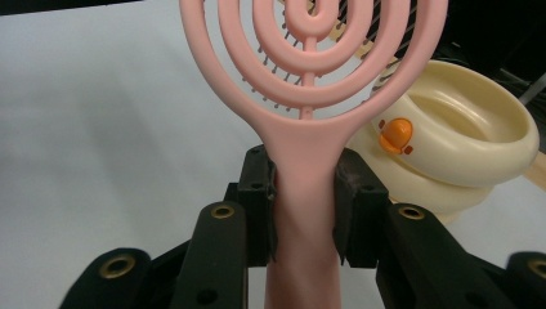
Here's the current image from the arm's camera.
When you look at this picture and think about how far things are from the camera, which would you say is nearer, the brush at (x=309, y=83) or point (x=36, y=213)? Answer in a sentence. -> Weighing the brush at (x=309, y=83) against point (x=36, y=213) for camera distance, the nearer is the brush at (x=309, y=83).
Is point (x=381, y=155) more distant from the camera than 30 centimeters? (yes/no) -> no
